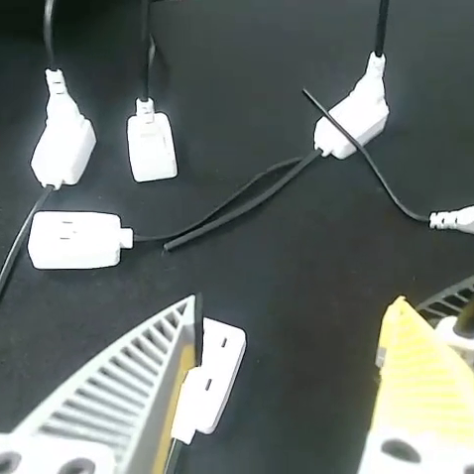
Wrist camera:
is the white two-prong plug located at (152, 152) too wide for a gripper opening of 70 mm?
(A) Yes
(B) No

(B)

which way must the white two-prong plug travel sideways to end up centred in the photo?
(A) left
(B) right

(B)

